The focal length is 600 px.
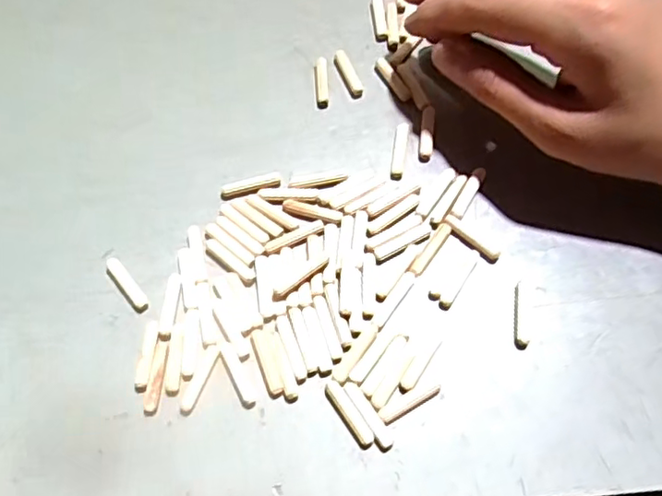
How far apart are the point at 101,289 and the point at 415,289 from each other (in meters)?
0.144

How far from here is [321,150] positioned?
30.7 cm

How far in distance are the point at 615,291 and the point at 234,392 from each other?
0.170 meters

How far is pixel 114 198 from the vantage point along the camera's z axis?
29.8 centimetres

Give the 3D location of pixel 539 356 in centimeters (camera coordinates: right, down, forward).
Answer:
(8.8, 4.6, 26.0)

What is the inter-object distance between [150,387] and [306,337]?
0.070 metres

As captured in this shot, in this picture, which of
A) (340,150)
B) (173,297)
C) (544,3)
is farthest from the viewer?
(340,150)

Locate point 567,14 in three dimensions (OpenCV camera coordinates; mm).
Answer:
(88, -88, 233)

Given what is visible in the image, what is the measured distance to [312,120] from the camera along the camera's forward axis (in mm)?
317

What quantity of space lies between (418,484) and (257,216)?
0.137m

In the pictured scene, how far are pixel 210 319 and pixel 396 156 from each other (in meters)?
0.122

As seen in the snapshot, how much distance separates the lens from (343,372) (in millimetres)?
256

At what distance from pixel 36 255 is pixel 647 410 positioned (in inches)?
10.92

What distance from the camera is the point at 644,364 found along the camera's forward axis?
0.260m

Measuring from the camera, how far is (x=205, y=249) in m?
0.280

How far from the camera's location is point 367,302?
26.8 centimetres

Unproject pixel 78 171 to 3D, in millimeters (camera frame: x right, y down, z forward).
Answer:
(-130, -39, 304)

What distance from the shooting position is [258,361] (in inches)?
10.20

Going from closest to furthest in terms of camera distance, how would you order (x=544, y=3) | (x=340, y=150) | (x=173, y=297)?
(x=544, y=3)
(x=173, y=297)
(x=340, y=150)

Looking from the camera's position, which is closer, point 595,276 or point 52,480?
point 52,480

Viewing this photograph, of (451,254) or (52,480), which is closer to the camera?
(52,480)

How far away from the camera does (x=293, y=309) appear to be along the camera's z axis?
0.267 meters

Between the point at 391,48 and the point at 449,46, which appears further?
the point at 391,48
